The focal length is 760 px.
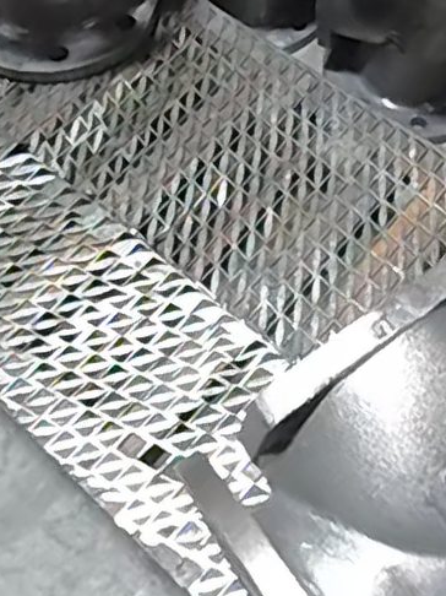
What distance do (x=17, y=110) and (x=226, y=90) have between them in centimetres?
19.0

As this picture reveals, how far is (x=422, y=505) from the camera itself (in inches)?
13.69

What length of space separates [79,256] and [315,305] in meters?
0.196

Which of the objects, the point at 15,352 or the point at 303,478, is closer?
the point at 303,478

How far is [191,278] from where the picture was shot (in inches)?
24.13

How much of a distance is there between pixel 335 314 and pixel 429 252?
94 mm

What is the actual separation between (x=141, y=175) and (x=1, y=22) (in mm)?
211

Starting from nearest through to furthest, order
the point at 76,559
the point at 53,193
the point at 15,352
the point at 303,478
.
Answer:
1. the point at 303,478
2. the point at 15,352
3. the point at 53,193
4. the point at 76,559

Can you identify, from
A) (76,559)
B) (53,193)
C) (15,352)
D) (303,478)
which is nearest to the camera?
(303,478)

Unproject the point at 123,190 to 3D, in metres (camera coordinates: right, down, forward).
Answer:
(-0.084, -0.092, 0.641)

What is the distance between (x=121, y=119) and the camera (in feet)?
2.235

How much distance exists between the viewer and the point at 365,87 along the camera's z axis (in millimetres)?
887

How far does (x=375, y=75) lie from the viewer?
867 millimetres

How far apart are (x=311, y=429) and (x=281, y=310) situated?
23.1 centimetres

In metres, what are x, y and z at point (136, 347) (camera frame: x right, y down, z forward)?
(-0.066, 0.037, 0.593)

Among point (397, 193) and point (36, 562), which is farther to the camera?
point (36, 562)

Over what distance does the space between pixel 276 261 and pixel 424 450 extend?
0.936ft

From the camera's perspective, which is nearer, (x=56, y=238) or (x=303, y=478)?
(x=303, y=478)

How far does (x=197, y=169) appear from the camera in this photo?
64.8cm

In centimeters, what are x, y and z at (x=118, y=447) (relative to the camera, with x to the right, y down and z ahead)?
(-7.5, 10.5, 55.8)

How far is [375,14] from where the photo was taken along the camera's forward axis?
77.2cm

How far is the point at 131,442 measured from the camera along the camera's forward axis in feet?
1.840

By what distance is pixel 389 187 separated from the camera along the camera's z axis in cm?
63.3
